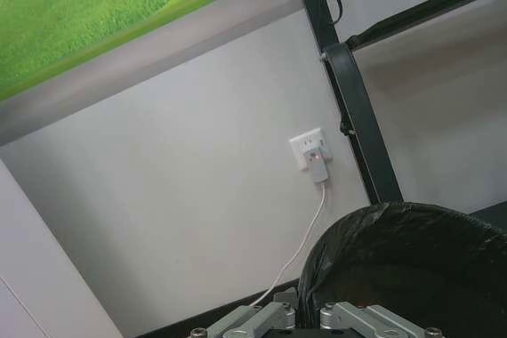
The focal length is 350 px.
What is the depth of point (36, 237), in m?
0.666
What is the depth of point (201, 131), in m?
0.853
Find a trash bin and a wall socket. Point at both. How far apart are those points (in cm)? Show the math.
Trash bin: pixel (449, 271), depth ≈ 31.4 cm
Wall socket: pixel (311, 140), depth ≈ 86.0 cm
Offset across the image ≈ 25.7 cm
Depth offset = 86.0 − 31.4 = 54.6 cm
Straight-line distance = √(offset across the image² + depth offset²) = √(25.7² + 54.6²) = 60.3 cm
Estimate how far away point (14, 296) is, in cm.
57.5
